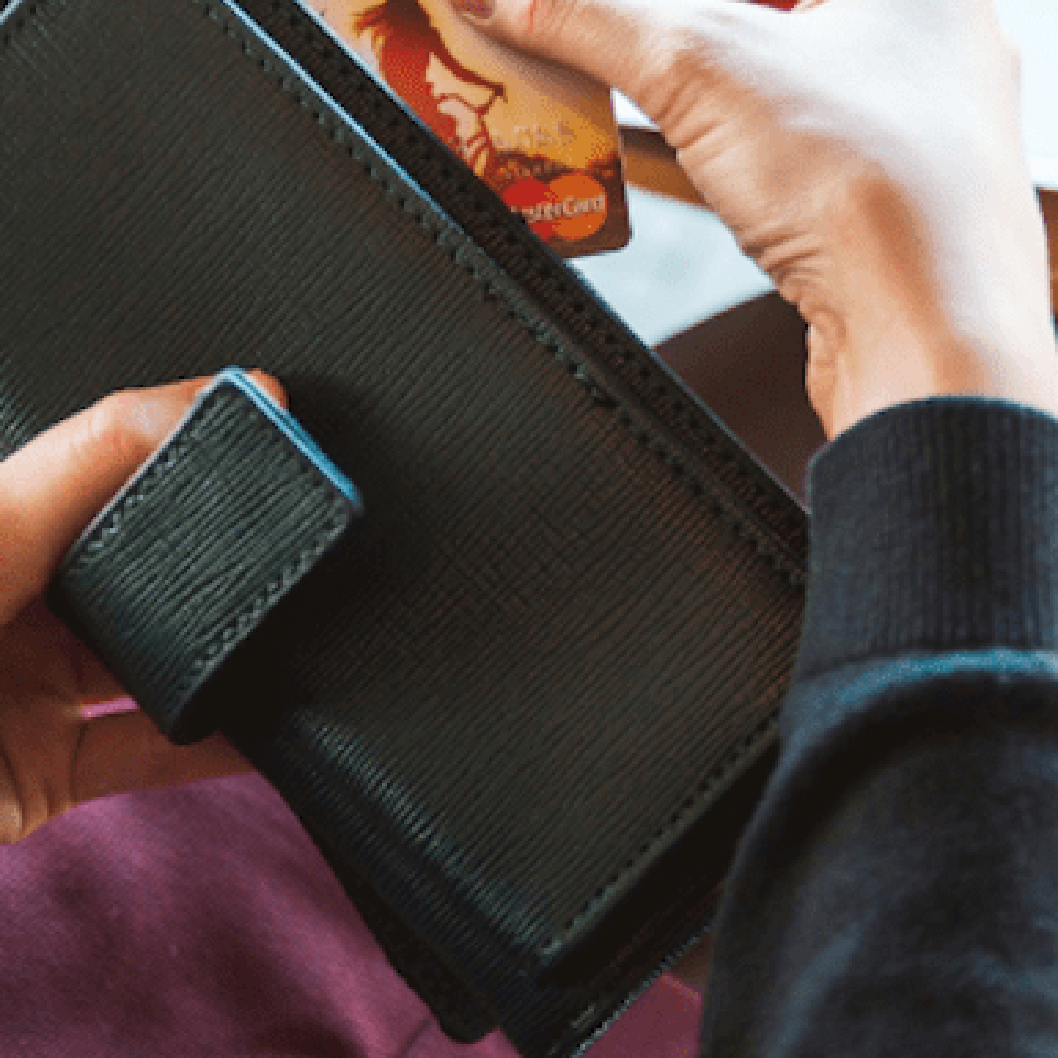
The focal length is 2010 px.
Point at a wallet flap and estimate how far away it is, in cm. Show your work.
Pixel: (201, 548)
Opposite edges: (116, 677), (289, 419)
Size in the image = √((289 - 116)² + (677 - 419)²) = 311 px
Physical size ≈ 5.1 cm
Distance = focal length × physical size / size in the image = 2010 × 5.1 / 311 = 33.0 cm
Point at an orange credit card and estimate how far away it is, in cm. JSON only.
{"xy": [493, 108], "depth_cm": 37.7}
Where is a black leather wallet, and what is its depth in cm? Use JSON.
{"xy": [430, 386], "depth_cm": 33.1}
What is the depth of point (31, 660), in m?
0.423
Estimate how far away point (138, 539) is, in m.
0.336
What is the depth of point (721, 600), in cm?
32.5
